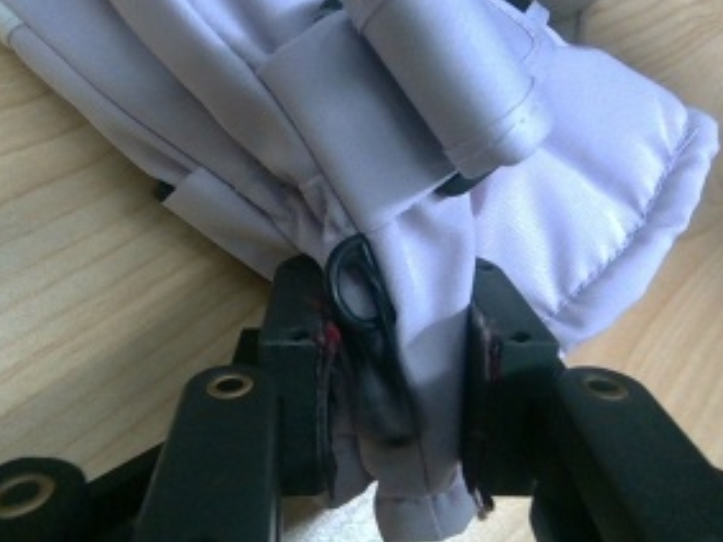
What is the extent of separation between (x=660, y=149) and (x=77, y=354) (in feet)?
0.488

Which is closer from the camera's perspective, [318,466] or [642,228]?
[318,466]

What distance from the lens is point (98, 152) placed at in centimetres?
11.6

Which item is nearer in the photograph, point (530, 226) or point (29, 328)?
point (29, 328)

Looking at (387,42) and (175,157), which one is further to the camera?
(175,157)

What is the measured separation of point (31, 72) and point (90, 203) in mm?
30

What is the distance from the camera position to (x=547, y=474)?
0.076 metres

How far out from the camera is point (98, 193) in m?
0.113

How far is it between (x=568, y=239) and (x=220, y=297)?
76 millimetres

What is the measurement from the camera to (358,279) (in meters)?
0.087

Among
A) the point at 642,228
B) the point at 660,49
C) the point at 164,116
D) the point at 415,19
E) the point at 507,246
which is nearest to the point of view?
the point at 415,19

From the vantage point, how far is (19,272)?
101 mm

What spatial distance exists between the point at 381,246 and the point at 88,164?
0.232 ft

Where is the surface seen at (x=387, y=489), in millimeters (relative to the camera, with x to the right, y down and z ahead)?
(4, 36, 90)

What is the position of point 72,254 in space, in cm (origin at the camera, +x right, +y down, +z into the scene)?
(-5.7, -0.3, 10.7)

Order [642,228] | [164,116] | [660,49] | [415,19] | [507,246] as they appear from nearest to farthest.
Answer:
1. [415,19]
2. [164,116]
3. [507,246]
4. [642,228]
5. [660,49]

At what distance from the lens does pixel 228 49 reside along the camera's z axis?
0.086m

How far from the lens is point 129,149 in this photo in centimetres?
10.3

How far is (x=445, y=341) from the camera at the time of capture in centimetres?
8.8

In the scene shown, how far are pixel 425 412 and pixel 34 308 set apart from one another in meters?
0.074

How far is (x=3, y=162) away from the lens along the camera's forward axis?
0.352ft

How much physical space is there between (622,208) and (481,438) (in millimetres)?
82

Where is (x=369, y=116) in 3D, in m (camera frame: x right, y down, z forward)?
(0.001, -0.022, 0.081)
